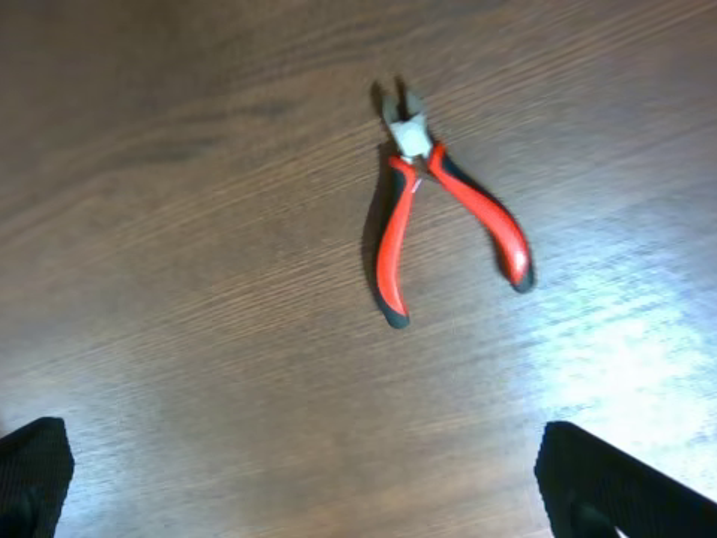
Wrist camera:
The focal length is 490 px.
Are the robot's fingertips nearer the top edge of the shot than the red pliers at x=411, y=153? no
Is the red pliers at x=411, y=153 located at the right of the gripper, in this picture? yes
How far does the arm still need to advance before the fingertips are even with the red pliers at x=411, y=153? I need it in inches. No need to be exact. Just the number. 6
